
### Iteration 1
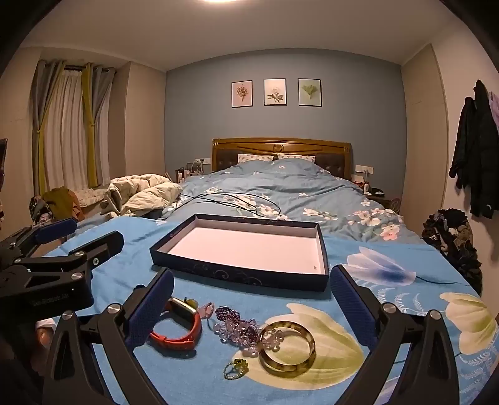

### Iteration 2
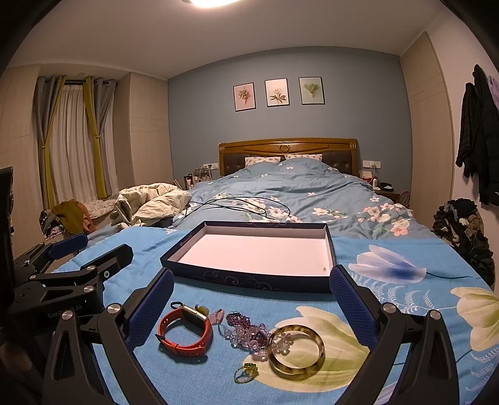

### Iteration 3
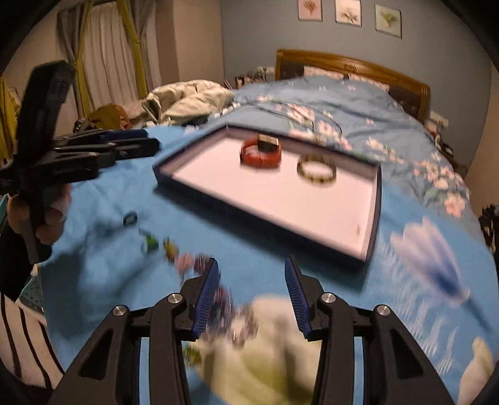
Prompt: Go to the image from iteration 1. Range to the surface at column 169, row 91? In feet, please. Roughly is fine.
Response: Around 8 feet.

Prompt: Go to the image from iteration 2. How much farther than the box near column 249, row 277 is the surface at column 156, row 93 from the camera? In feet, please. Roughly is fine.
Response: Around 7 feet.

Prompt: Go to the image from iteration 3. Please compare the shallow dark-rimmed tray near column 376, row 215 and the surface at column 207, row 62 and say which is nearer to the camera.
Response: The shallow dark-rimmed tray near column 376, row 215.

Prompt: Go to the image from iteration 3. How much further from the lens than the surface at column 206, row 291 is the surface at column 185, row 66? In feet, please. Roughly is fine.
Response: Around 6 feet.

